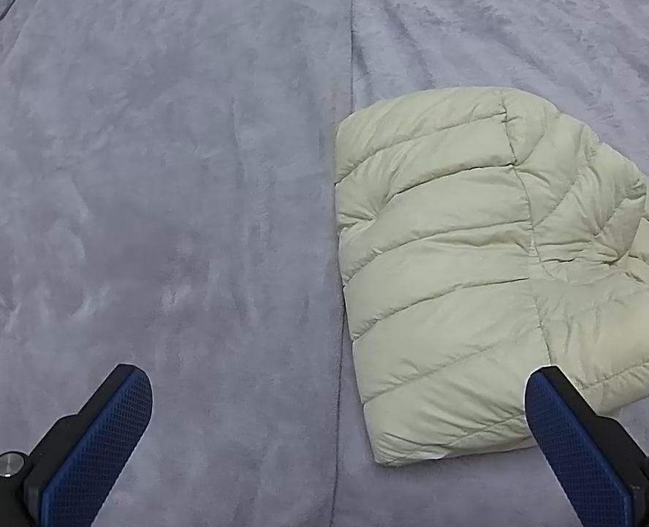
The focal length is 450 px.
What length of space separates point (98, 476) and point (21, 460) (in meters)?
0.019

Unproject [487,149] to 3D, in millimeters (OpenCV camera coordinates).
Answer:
(104, -72, 269)

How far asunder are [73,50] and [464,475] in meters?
0.755

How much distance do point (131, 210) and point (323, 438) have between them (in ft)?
0.997

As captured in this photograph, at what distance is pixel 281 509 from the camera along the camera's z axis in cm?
30.1

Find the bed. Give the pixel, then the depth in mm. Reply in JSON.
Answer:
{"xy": [158, 194], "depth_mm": 448}

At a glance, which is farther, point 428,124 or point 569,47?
point 569,47

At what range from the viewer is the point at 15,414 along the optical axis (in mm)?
348

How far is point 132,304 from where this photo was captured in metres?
0.402

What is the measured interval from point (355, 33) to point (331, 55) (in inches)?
1.79

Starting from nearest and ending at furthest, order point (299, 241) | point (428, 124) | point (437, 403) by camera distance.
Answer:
point (437, 403) < point (428, 124) < point (299, 241)

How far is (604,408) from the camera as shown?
0.197m

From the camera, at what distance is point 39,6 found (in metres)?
0.633

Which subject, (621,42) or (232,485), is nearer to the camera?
(232,485)

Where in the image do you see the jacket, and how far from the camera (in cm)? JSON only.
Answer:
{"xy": [495, 267], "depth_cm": 25.0}

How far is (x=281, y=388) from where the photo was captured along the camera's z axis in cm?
33.7

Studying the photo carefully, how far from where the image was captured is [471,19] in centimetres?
50.7

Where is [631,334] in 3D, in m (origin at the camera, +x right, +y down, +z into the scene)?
(0.155, 0.038, 0.189)

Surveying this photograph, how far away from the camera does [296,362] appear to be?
0.344 m
